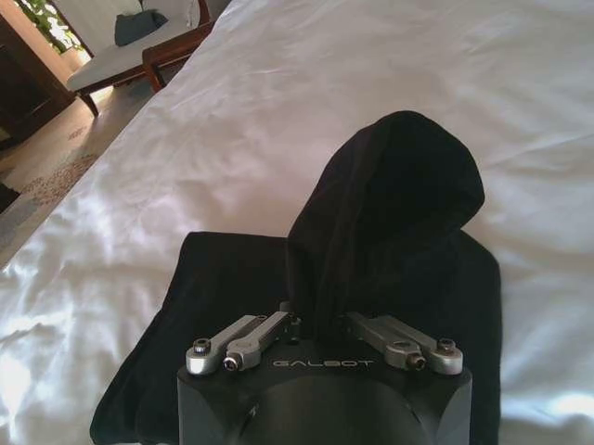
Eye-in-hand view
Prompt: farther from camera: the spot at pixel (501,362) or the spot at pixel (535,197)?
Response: Comparing how far the spot at pixel (501,362) and the spot at pixel (535,197) are from the camera, the farther is the spot at pixel (535,197).

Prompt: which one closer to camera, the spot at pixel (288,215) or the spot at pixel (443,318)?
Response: Depth-wise, of the spot at pixel (288,215) and the spot at pixel (443,318), the nearer is the spot at pixel (443,318).

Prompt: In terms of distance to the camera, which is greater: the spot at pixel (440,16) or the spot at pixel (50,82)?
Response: Comparing the spot at pixel (50,82) and the spot at pixel (440,16), the more distant object is the spot at pixel (50,82).

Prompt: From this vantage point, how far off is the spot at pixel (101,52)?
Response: The picture puts the spot at pixel (101,52) at a depth of 134.9 in.

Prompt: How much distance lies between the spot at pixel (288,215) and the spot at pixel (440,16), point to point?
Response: The real-world distance between the spot at pixel (288,215) and the spot at pixel (440,16) is approximately 16.2 in.

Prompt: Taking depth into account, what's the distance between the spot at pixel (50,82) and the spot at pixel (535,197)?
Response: The estimated distance from the spot at pixel (535,197) to the spot at pixel (50,82) is 199.1 in.

